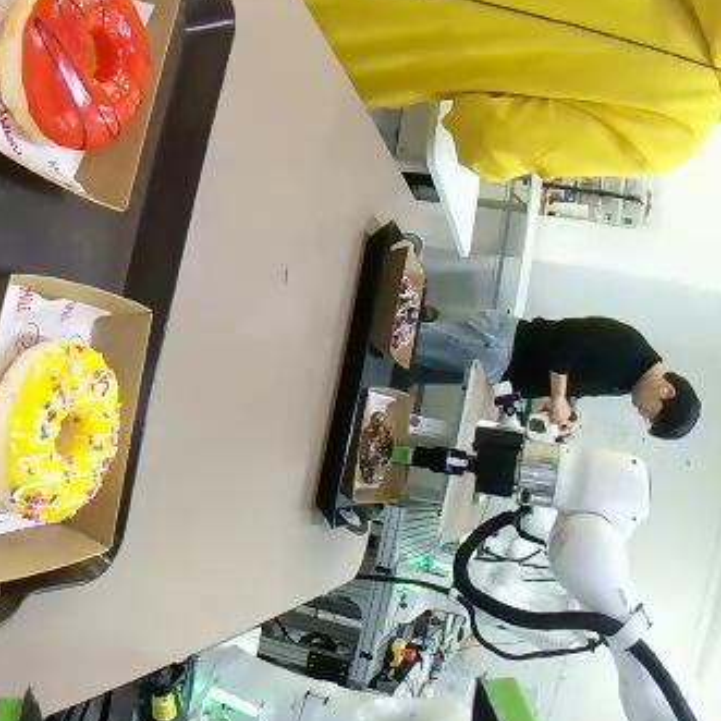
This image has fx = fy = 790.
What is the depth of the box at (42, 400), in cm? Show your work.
Physical span ~ 15.0 cm
Opposite edges: (15, 577), (62, 280)
Span in the image = sqrt((62 - 15)**2 + (577 - 280)**2) = 301 px
Distance from the camera = focal length * physical span / span in the image = 790 * 15.0 / 301 = 39.4 cm
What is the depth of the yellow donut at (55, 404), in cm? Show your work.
Physical span ~ 9.3 cm
Opposite edges: (51, 340), (51, 521)
Span in the image = 521 - 340 = 181 px
Distance from the camera = focal length * physical span / span in the image = 790 * 9.3 / 181 = 40.6 cm
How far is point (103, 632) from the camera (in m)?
0.54
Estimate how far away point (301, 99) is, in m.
0.66
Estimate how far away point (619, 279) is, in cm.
438.9
